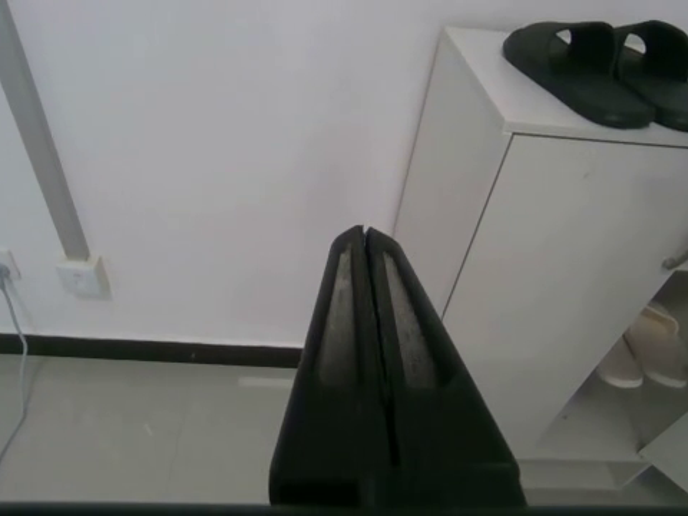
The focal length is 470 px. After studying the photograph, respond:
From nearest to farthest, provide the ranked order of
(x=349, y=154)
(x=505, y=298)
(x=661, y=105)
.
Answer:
(x=661, y=105), (x=505, y=298), (x=349, y=154)

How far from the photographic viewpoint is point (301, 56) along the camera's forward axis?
0.67 m

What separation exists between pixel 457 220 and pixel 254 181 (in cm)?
38.6

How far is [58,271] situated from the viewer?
33.42 inches

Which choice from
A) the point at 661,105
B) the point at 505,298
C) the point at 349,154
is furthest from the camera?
the point at 349,154

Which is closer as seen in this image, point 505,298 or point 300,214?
point 505,298

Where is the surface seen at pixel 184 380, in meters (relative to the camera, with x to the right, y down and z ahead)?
(-0.373, 0.283, 1.044)

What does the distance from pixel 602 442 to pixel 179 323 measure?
93.1 centimetres

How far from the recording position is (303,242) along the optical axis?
87.9 cm

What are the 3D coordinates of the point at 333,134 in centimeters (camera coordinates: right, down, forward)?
(-2.0, -19.9, 74.3)

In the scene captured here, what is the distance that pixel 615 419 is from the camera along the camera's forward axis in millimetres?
991

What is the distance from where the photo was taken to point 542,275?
56.0 cm

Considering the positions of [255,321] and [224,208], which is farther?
[255,321]

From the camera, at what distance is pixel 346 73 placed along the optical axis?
685mm

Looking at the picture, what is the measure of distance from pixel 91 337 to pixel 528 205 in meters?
0.95

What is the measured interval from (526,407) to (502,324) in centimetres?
24.8

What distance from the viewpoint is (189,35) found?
636 mm

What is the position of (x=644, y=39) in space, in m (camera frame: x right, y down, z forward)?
(0.335, -0.244, 0.524)

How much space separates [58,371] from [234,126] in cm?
72.7

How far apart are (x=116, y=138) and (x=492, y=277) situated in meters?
0.60

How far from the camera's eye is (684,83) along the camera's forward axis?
0.51 meters

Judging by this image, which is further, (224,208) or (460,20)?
(224,208)

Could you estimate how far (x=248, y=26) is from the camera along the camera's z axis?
2.091 ft
